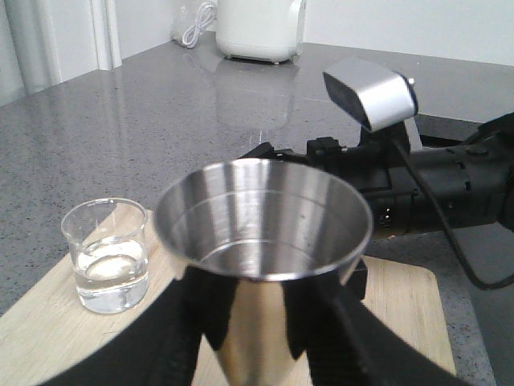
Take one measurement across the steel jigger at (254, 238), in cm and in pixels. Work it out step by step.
True span ≈ 4.7 cm
Endpoints: (201, 329), (298, 165)
Span in the image = √((298 − 201)² + (329 − 165)²) = 191 px
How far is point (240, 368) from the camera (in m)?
0.10
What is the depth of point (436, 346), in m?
0.26
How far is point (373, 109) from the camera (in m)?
0.21
